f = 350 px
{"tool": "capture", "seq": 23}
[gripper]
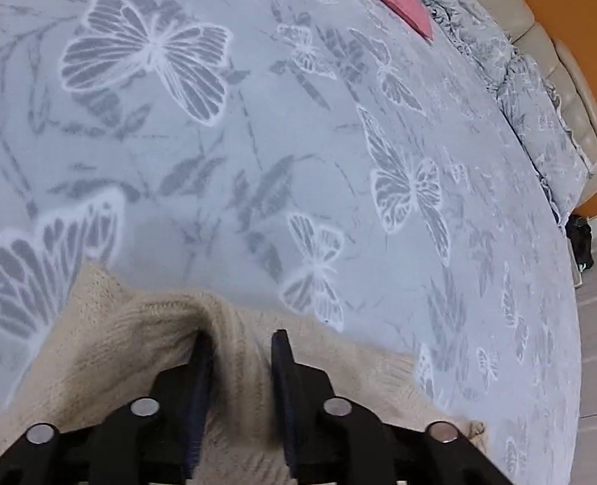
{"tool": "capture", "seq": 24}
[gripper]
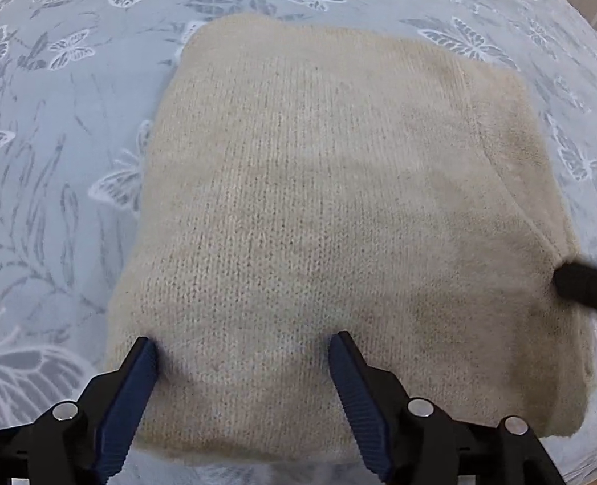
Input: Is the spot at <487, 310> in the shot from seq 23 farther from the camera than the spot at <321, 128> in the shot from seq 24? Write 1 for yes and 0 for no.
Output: 1
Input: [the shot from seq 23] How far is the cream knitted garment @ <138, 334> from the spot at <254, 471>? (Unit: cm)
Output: 7.4 centimetres.
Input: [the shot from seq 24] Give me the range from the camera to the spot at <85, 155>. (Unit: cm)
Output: 20.4 centimetres.
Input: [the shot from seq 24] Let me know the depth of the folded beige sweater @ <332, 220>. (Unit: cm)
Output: 12.8 centimetres.
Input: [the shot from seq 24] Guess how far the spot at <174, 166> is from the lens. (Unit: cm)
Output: 13.8 centimetres.
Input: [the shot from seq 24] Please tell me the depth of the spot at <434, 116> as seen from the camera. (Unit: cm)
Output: 17.1 centimetres.
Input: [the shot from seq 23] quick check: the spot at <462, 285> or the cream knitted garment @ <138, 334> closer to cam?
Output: The cream knitted garment @ <138, 334>.
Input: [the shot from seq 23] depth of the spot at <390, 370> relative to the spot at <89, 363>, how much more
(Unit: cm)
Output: 10.3 centimetres.
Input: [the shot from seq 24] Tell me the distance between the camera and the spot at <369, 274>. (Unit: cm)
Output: 12.4 centimetres.
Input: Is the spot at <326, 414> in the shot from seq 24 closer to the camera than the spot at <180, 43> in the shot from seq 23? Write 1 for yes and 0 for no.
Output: 1
